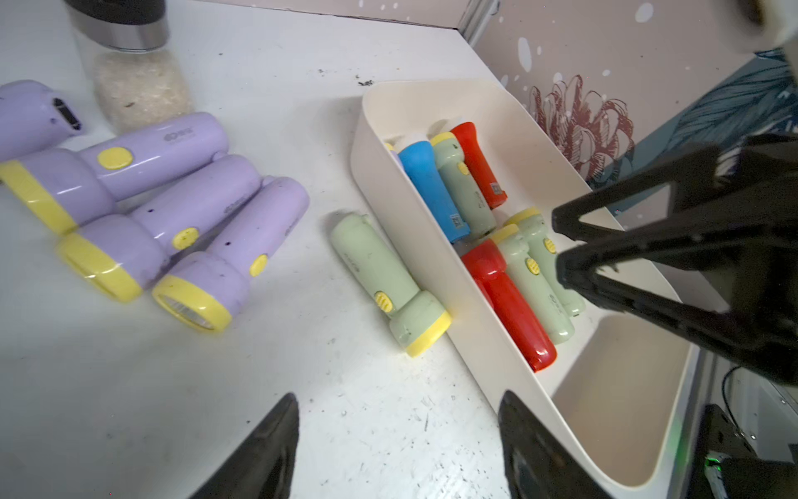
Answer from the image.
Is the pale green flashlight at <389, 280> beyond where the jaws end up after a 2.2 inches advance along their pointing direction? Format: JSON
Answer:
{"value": true}
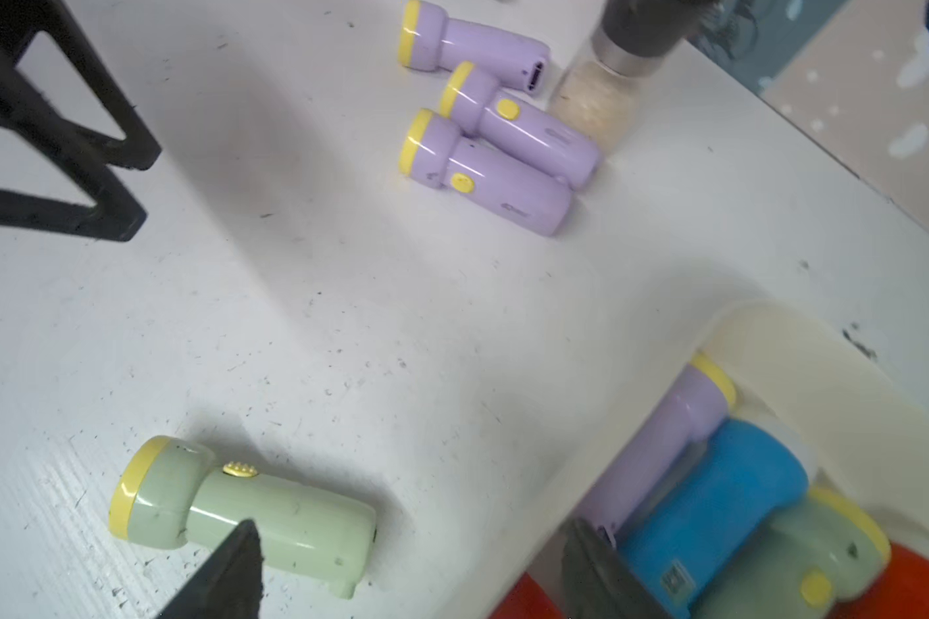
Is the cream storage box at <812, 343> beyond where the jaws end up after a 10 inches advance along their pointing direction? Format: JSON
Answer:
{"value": false}
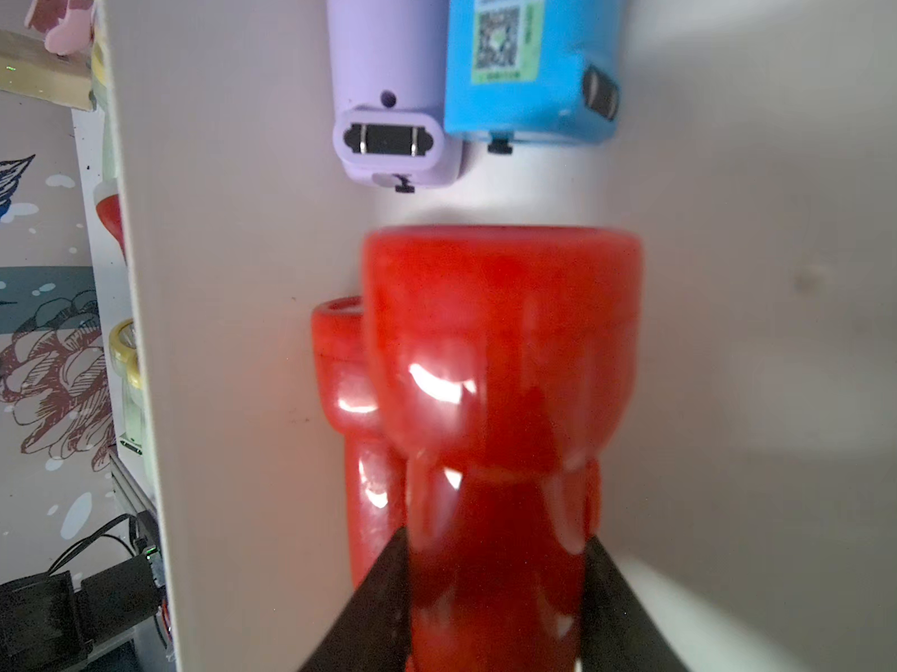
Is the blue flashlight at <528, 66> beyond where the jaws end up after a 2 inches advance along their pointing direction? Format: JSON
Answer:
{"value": false}
